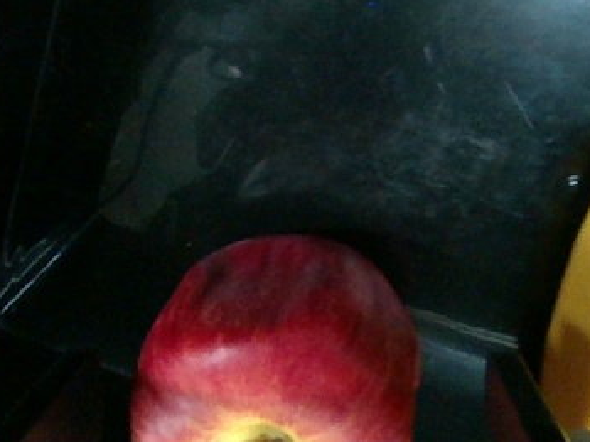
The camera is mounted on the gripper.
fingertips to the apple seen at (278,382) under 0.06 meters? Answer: Yes
